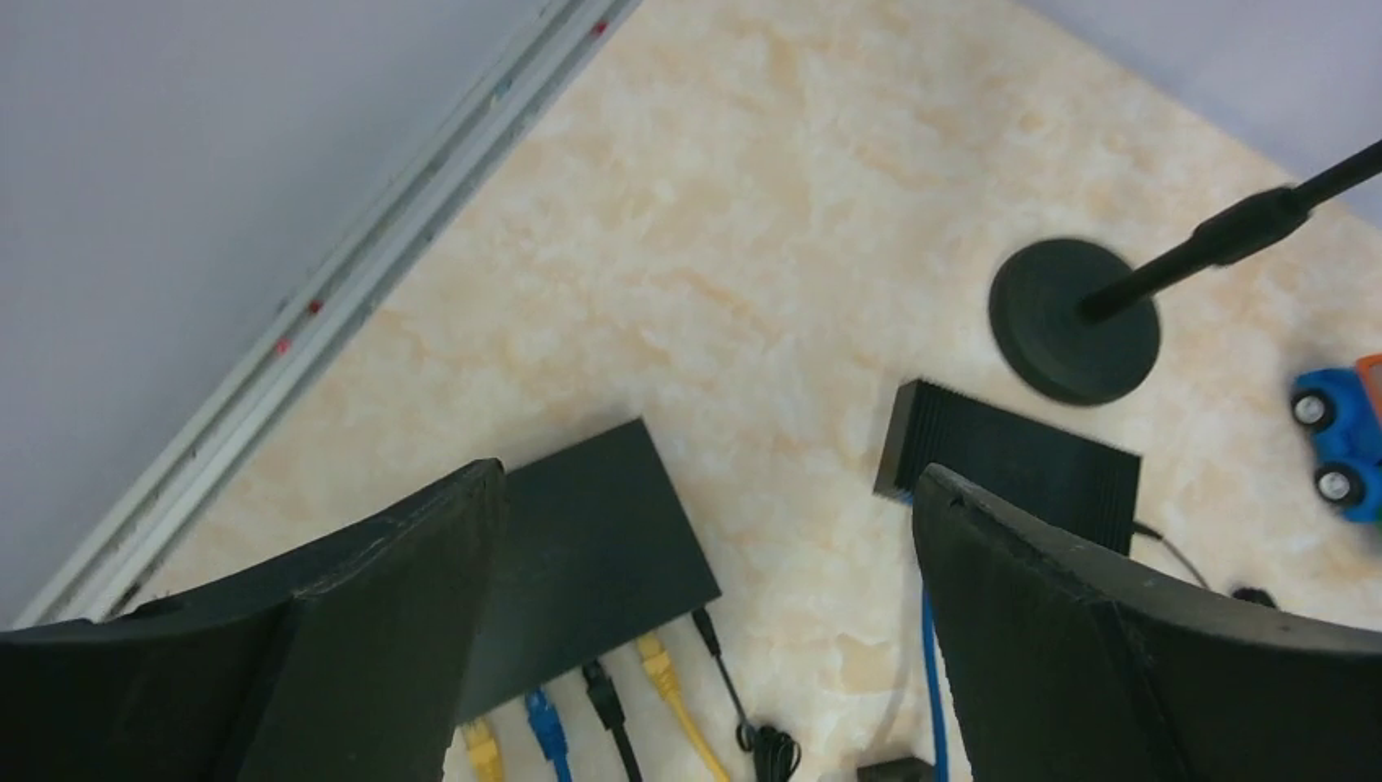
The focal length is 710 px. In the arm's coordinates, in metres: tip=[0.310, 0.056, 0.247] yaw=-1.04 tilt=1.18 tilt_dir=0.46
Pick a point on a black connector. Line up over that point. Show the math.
Black connector: pixel (602, 693)
Spot straight below the gripper: (632, 555)
Error right in the image ≈ -0.011 m
Error up in the image ≈ -0.064 m
Image right, in the arm's axes = (cos(yaw), sin(yaw)) = (cos(-1.04), sin(-1.04)) = (0.506, -0.862)
Image up, in the arm's axes = (-sin(yaw), cos(yaw)) = (0.862, 0.506)
Move = error right × image right + error up × image up = -0.011 × (0.506, -0.862) + (-0.064) × (0.862, 0.506) = (-0.061, -0.023) m
Target = tip + move = (0.310, 0.056) + (-0.061, -0.023) = (0.249, 0.033) m
Length of the move = √((-0.061)² + (-0.023)²) = 0.065 m
Already lined up (within 0.02 m)? 0.065 ≥ 0.02, so no
